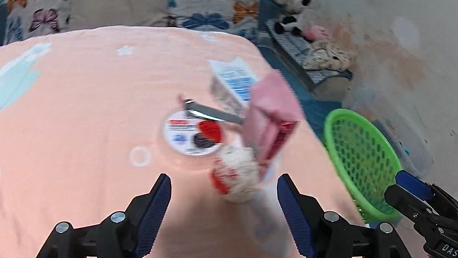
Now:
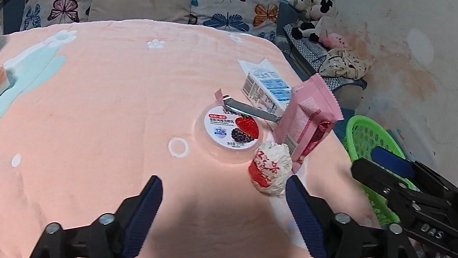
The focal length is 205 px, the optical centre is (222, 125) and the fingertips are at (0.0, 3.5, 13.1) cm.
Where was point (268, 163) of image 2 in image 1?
[227, 169]
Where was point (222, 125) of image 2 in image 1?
[183, 131]
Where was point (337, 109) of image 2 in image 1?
[296, 108]
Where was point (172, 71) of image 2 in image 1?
[140, 76]
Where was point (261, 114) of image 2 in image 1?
[224, 117]
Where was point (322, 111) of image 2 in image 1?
[279, 111]
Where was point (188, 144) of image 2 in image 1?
[149, 152]
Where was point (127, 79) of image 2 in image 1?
[95, 89]
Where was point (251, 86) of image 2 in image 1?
[217, 87]
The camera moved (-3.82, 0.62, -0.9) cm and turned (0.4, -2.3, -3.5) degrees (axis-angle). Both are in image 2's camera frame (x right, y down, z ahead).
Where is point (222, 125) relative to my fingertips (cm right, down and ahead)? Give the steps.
Match in image 1: (183, 131)
Lens distortion: small
Without the rotation = (183, 131) rotated by (-0.4, 2.3, 3.5) degrees = (191, 130)
Disparity in x = 191 - 222 = -31 px
Pixels from centre = 191 - 222 = -31 px
Depth = (focal length * move right - pixels from centre * move ahead) / disparity = (205 * (-3.82) - (-31) * (-0.9)) / (-31) = (-783.1 - 27.9) / (-31) = -811 / (-31) = 26.2 cm
Right of the camera = (x - centre x) * depth / focal length = (222 - 222) * 26.2 / 205 = 0.0 cm
Down from the camera = (y - centre y) * depth / focal length = (125 - 125) * 26.2 / 205 = 0.0 cm
From the fingertips = (right, down, depth) - fingertips = (0.0, 0.0, 26.2) - (0.0, 3.5, 13.1) = (0.0, -3.5, 13.1) cm
If I closed now, would that point be between the fingertips? no
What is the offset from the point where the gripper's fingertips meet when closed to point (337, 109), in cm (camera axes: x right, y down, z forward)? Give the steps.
Match in image 1: (296, 108)
Lens distortion: too large to triangulate
Depth ≈ 16.9 cm
Right of the camera ≈ 10.7 cm
Down from the camera ≈ -1.5 cm
From the fingertips = (right, down, depth) - fingertips = (10.7, -1.5, 16.9) - (0.0, 3.5, 13.1) = (10.7, -5.0, 3.8) cm
If I closed now, would that point be between the fingertips? no
